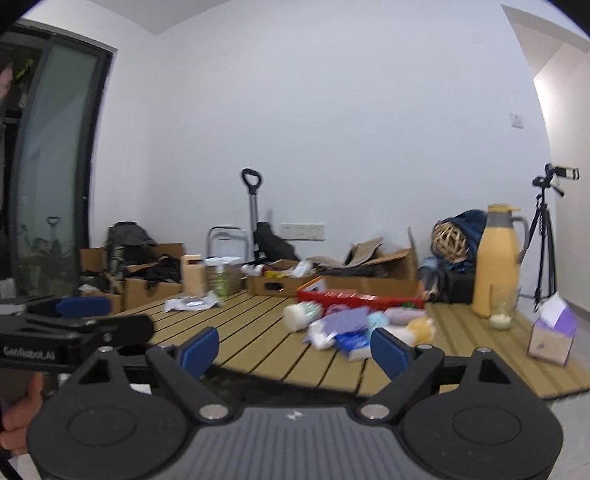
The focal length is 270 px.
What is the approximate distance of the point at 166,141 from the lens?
1755 mm

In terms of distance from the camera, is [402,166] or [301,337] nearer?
[301,337]

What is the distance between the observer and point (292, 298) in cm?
92.3

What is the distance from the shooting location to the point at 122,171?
1.756 m

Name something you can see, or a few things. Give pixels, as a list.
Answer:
- purple tissue box [553,332]

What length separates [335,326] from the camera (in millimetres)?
553

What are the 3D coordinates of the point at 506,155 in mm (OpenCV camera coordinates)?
(1146, -607, 1077)

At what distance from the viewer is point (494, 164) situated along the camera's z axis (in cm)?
111.4

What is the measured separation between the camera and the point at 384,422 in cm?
5.4

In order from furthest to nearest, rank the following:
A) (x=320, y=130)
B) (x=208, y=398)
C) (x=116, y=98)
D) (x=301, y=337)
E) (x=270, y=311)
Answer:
1. (x=116, y=98)
2. (x=320, y=130)
3. (x=270, y=311)
4. (x=301, y=337)
5. (x=208, y=398)

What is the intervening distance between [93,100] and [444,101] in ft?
7.993

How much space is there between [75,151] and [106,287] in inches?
43.35

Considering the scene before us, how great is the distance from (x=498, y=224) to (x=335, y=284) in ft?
1.813

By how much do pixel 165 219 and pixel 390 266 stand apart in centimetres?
159.5

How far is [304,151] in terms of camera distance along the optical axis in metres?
1.460

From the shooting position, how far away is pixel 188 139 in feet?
5.560

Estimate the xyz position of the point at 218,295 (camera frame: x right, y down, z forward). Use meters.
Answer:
(-0.266, 0.098, 0.906)
